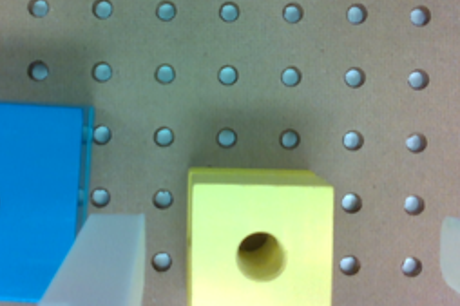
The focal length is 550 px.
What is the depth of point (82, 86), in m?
0.22
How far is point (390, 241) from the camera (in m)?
0.22
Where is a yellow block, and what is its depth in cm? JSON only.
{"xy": [265, 230], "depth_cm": 19.0}
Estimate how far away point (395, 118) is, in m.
0.22
